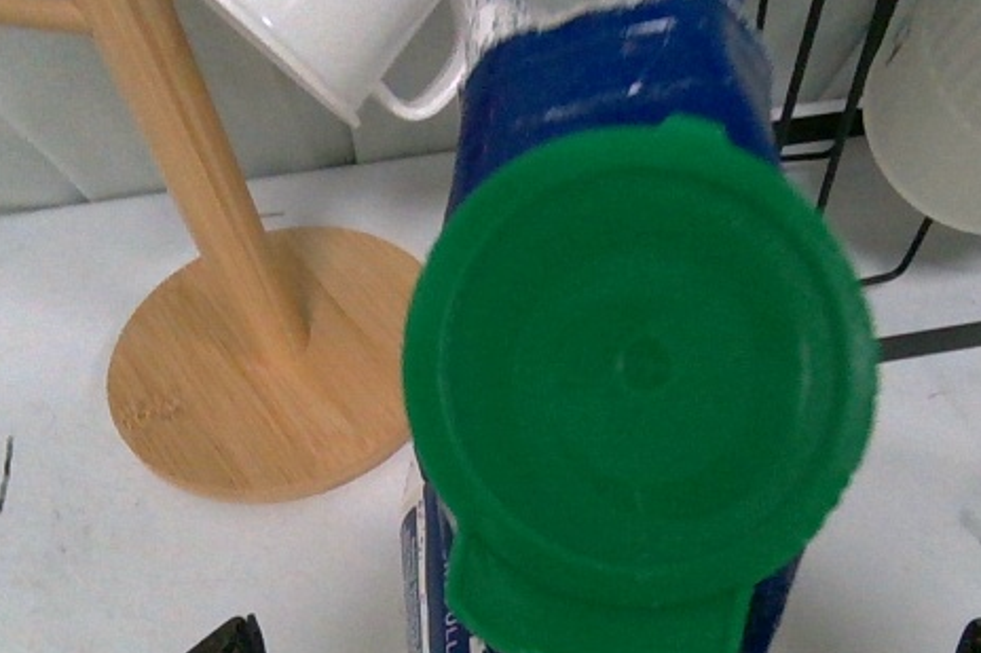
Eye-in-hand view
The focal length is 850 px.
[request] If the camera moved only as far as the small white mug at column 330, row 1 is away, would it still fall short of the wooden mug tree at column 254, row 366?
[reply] yes
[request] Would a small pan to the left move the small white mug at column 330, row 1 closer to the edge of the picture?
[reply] no
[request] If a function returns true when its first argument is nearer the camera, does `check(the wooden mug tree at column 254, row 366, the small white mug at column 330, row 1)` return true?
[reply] no
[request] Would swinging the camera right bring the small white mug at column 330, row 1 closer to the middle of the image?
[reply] no
